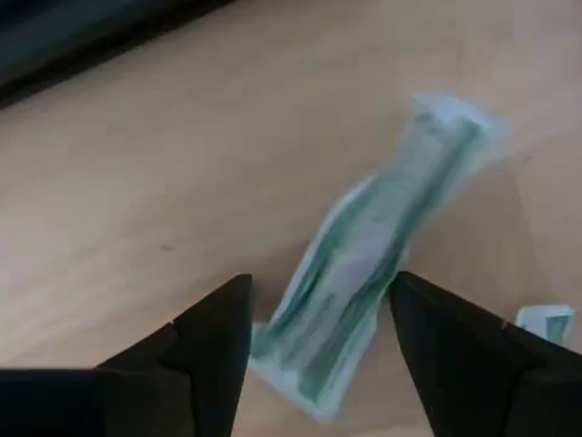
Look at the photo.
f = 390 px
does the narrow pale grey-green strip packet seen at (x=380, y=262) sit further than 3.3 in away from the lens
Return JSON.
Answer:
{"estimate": true}
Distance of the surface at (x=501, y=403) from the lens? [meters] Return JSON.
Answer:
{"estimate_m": 0.061}
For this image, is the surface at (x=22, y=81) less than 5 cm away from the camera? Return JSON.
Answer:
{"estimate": false}
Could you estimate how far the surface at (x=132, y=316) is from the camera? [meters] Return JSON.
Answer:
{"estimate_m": 0.120}
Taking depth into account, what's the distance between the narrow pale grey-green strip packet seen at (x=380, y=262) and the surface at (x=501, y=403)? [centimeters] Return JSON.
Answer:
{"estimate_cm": 5.3}
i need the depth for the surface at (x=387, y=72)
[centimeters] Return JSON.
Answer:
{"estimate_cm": 10.5}
